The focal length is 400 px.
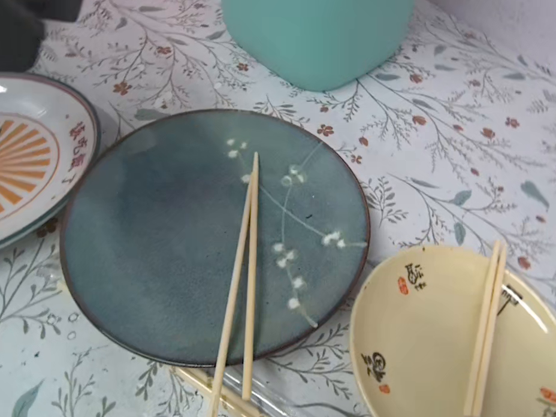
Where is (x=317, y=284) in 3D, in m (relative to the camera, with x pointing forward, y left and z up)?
(0.275, -0.028, -0.049)

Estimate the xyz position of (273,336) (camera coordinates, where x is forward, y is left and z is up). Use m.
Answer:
(0.245, 0.001, -0.073)

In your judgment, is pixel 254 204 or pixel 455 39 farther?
pixel 455 39

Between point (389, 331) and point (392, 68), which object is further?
point (392, 68)

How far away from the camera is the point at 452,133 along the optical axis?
412 millimetres

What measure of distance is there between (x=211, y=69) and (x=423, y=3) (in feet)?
1.165

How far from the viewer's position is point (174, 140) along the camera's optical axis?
0.349m

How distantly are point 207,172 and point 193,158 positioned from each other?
0.017 m

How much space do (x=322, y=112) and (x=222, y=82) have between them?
113mm

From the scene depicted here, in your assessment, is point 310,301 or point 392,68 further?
point 392,68

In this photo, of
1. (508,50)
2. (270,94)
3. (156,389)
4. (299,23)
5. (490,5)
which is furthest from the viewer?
(490,5)

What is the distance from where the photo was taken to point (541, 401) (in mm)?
242

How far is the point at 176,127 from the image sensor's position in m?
0.353

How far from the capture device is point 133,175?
0.325 metres

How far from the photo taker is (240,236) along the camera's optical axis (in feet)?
0.970

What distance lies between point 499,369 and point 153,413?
0.223 m

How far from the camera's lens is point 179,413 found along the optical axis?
0.240m

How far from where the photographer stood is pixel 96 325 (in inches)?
9.56

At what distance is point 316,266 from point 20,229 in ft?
0.656

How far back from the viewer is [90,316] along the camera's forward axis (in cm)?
24.6

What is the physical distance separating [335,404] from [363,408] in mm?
18

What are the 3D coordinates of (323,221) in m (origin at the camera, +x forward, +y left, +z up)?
(0.314, -0.038, -0.010)

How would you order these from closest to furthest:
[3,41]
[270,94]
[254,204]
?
[3,41] → [254,204] → [270,94]
